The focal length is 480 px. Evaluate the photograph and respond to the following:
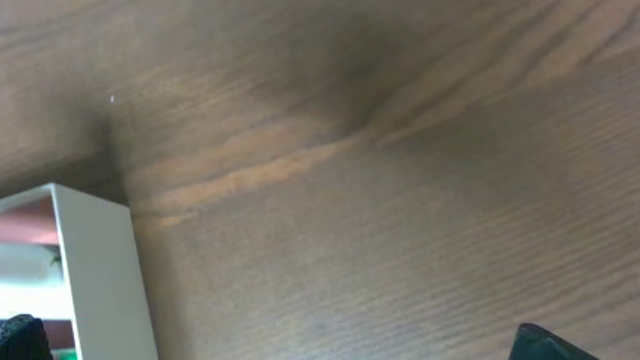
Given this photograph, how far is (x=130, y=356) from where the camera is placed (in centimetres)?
29.3

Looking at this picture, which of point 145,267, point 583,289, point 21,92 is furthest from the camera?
point 21,92

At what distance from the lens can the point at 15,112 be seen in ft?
1.271

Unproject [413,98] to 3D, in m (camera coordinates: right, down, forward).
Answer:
(0.065, -0.058, 0.350)

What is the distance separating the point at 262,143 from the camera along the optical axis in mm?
355

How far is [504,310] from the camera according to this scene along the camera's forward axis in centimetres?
31.3

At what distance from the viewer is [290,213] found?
342 mm

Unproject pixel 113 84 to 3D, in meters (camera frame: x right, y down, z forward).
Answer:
(-0.171, -0.079, 0.381)

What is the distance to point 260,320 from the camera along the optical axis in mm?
328

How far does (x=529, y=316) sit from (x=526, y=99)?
0.470 ft

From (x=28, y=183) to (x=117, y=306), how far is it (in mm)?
155

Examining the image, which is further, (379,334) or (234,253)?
(234,253)

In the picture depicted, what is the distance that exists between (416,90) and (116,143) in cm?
23.4

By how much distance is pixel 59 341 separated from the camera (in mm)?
333

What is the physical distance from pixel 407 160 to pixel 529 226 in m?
0.088

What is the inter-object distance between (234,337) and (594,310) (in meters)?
0.229

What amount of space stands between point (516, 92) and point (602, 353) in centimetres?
17.3

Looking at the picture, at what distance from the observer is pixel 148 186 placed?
35.8 centimetres

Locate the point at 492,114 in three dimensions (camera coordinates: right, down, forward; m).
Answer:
(0.117, -0.045, 0.341)

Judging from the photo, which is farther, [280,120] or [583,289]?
[280,120]

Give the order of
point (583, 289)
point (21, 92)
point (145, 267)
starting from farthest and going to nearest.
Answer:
1. point (21, 92)
2. point (145, 267)
3. point (583, 289)

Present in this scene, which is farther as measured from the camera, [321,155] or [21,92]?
[21,92]

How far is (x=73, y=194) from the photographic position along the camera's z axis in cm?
28.2
